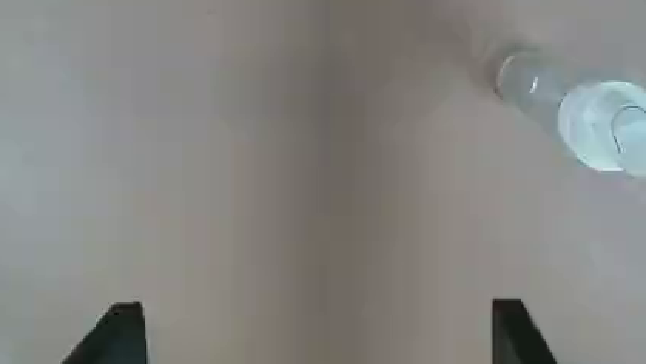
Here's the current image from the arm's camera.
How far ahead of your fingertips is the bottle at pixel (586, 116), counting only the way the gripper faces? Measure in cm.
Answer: Estimated 23.6 cm.
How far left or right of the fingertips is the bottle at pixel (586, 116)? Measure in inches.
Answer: 6.2 in right, approximately.
